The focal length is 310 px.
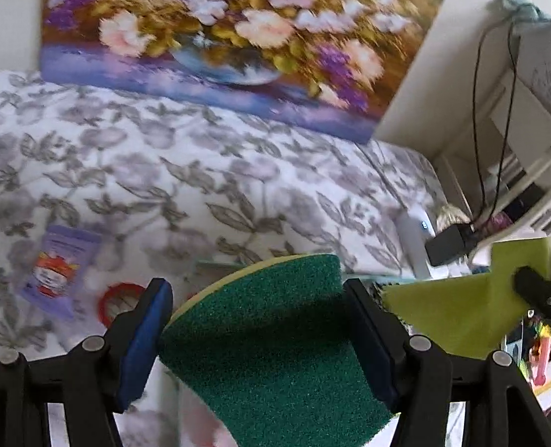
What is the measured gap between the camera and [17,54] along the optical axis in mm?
339

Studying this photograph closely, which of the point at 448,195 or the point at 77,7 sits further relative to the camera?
the point at 448,195

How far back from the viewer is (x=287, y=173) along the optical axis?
424 mm

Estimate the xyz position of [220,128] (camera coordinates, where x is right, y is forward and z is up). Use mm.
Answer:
(-81, 432, 140)

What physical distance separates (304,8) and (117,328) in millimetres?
434

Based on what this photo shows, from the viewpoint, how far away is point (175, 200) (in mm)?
342

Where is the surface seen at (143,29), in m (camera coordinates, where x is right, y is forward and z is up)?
(-0.186, 0.342, 0.277)

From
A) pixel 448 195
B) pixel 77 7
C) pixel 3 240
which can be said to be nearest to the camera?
pixel 3 240

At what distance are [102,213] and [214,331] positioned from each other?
264 millimetres

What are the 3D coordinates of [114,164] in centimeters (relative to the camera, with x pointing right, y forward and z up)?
(-20.0, 33.6, 7.2)

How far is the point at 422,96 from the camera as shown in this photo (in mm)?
524

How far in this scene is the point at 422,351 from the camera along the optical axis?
0.075 m

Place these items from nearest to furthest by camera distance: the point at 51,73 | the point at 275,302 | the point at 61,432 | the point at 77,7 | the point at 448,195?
the point at 275,302 < the point at 61,432 < the point at 77,7 < the point at 51,73 < the point at 448,195

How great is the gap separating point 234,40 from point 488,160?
744 millimetres

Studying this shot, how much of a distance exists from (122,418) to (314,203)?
1.140ft

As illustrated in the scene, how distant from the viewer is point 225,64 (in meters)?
0.404

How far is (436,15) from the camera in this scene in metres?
0.347

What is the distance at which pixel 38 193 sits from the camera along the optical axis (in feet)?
0.903

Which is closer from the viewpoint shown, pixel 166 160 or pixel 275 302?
pixel 275 302

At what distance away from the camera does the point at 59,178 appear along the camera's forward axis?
295 millimetres

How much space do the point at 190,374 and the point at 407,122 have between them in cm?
62.7

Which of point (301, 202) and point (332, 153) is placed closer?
point (301, 202)

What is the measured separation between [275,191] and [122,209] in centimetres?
19.5
